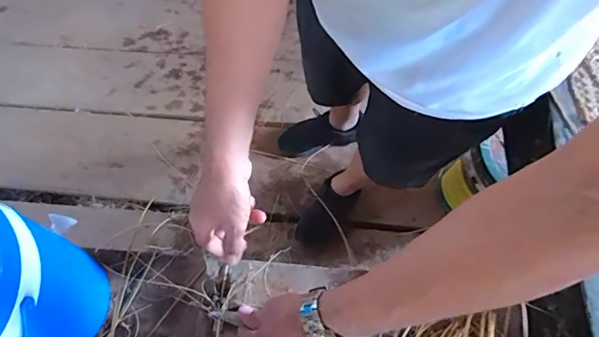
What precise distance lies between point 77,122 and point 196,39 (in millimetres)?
506

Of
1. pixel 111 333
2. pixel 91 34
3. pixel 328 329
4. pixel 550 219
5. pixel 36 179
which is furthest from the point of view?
pixel 91 34

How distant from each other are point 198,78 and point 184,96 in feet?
0.26

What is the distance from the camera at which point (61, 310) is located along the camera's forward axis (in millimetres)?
474

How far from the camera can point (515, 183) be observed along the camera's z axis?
0.998ft

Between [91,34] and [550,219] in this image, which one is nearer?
[550,219]

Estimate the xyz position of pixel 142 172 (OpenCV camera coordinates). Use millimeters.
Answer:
(-515, 13, 1280)

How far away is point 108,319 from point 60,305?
63 millimetres

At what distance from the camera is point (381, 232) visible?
4.104 ft

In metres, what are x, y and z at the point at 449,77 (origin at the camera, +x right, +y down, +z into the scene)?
(0.153, -0.094, 0.474)

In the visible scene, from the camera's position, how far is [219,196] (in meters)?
0.43

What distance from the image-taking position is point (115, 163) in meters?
1.27

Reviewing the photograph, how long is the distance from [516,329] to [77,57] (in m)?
1.51

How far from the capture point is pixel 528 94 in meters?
0.52

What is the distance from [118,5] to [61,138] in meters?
0.55

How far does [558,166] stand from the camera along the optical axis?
278 mm

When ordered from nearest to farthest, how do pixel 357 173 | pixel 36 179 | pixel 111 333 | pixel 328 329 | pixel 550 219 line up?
1. pixel 550 219
2. pixel 328 329
3. pixel 111 333
4. pixel 357 173
5. pixel 36 179

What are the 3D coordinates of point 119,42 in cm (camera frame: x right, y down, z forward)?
(-65.4, -45.3, 143.3)

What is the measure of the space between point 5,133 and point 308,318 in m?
1.39

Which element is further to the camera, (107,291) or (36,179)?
(36,179)

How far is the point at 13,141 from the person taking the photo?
1288 millimetres

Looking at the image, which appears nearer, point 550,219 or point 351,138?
point 550,219

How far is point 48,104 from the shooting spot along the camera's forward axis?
4.388 ft
